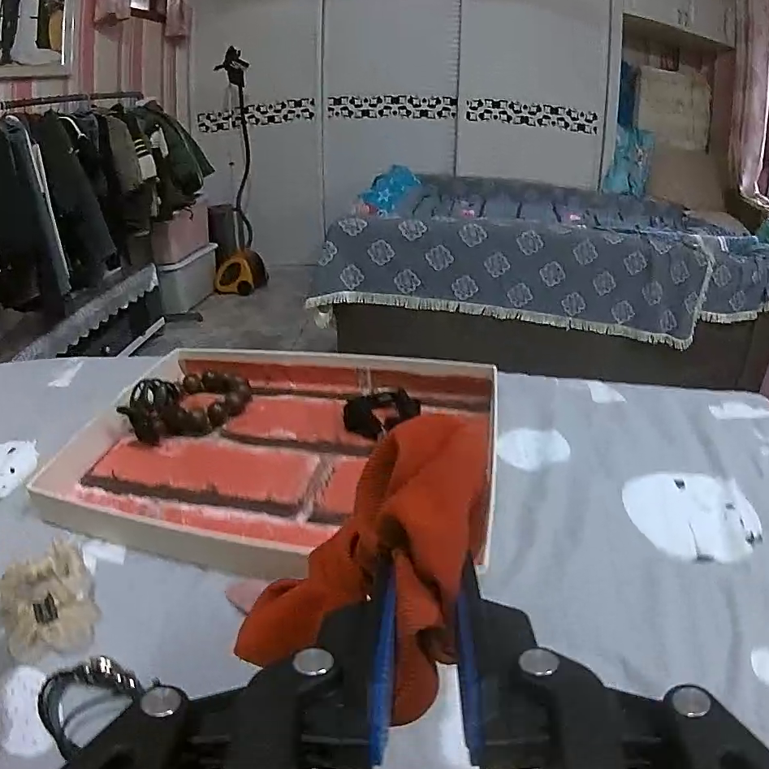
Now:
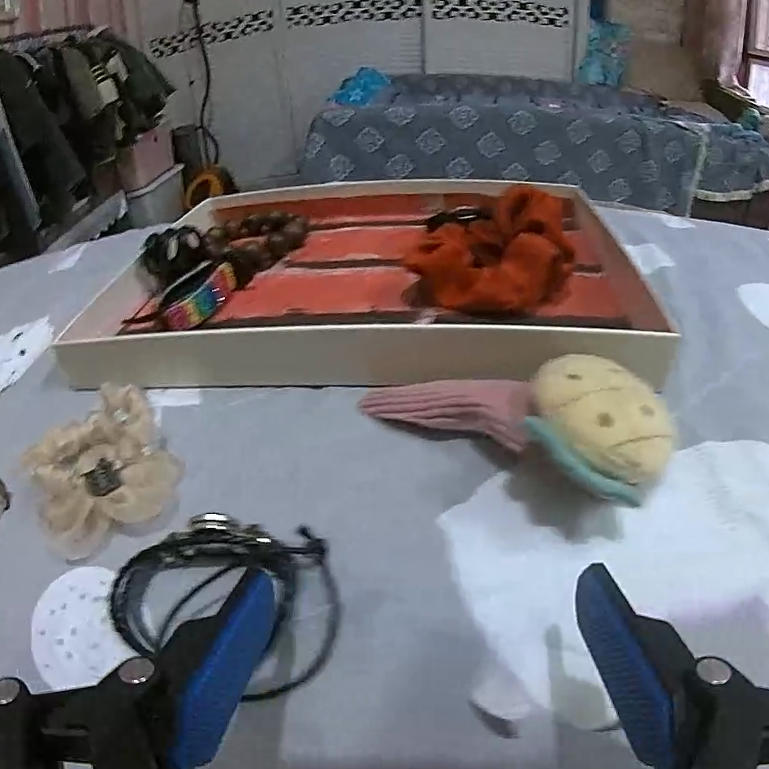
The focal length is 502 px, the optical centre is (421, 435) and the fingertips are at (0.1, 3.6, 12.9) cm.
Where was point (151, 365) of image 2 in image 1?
[95, 524]
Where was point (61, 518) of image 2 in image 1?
[16, 631]
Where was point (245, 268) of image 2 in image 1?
[190, 431]
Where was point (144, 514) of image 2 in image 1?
[69, 643]
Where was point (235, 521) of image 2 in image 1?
[119, 667]
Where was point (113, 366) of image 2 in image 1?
[70, 516]
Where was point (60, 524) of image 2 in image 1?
[15, 634]
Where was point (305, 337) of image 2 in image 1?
[190, 534]
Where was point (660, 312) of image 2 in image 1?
[485, 539]
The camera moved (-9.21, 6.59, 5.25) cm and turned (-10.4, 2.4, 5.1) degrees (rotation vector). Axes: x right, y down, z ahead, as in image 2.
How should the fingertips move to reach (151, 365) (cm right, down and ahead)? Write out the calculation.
In image 1: (95, 524)
Lens distortion: too large to triangulate
Depth ~ 23.2 cm
Right of the camera ~ -14.1 cm
Down from the camera ~ -3.7 cm
Offset = (right, down, depth) - fingertips = (-14.1, -3.7, 23.2) - (0.1, 3.6, 12.9) = (-14.2, -7.3, 10.3) cm
Would the fingertips close on that exact spot? no
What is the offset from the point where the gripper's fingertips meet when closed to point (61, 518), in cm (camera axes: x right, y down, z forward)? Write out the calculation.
In image 1: (16, 631)
Lens distortion: too large to triangulate
Depth ~ 16.5 cm
Right of the camera ~ -14.8 cm
Down from the camera ~ 3.4 cm
Offset = (right, down, depth) - fingertips = (-14.8, 3.4, 16.5) - (0.1, 3.6, 12.9) = (-14.9, -0.2, 3.6) cm
Would the fingertips close on that exact spot? no
